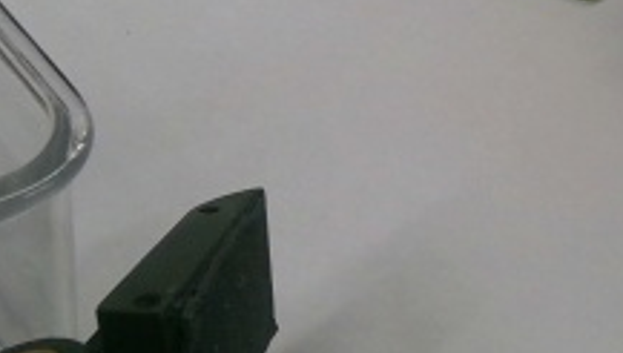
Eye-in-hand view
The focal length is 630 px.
Query: How far off is point (555,124) from whoever took this picture?
1: 353 millimetres
2: 596 millimetres
3: 209 millimetres
Result: 3: 209 millimetres
Query: How far off is point (139,38) from whoever took this picture?
1: 187 millimetres
2: 368 millimetres
Result: 1: 187 millimetres
Query: How far off is point (225,162) from whoever took this picture?
1: 482 millimetres
2: 821 millimetres
3: 166 millimetres
4: 283 millimetres
Result: 3: 166 millimetres
Query: How far off is point (219,4) from whoever took this picture?
1: 204 millimetres
2: 426 millimetres
Result: 1: 204 millimetres
